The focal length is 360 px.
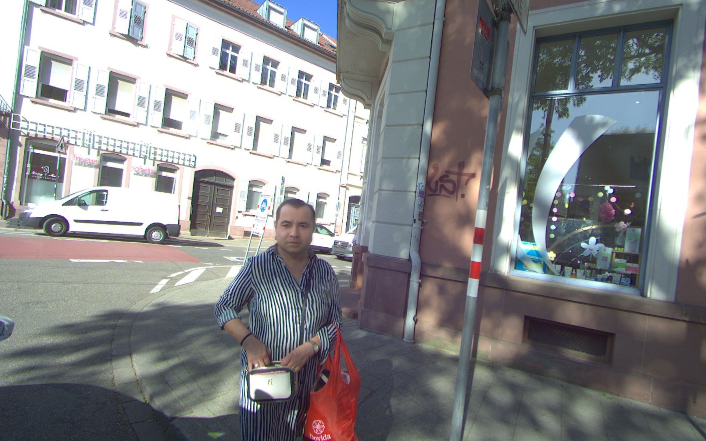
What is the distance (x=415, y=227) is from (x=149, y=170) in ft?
58.2

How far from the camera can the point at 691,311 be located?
3.11 meters

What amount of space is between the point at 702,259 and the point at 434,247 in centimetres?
238

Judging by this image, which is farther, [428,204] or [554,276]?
[428,204]

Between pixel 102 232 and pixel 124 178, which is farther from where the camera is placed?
pixel 124 178

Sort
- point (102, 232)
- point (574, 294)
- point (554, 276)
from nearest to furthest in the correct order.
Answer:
point (574, 294) → point (554, 276) → point (102, 232)

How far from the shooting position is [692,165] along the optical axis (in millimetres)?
3232

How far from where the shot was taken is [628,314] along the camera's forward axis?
3352 mm

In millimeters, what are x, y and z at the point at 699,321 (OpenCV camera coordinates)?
(2920, 742, 3075)

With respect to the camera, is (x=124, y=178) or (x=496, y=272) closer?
(x=496, y=272)

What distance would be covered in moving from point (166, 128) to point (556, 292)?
781 inches

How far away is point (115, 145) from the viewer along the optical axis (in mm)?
17192

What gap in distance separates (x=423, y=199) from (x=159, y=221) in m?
12.5

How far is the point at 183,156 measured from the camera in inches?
747

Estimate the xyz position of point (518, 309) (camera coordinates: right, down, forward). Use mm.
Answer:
(1720, 798, 3806)

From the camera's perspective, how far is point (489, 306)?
3.96 m

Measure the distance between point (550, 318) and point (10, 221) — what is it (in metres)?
17.5

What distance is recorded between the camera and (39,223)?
11.9 metres

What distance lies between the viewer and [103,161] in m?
17.3

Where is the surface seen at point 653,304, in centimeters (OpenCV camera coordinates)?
(270, 64, 327)

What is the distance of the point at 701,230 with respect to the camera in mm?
3177

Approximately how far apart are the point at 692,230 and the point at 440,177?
2.34 m

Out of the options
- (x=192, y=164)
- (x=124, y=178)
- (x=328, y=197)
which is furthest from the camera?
(x=328, y=197)
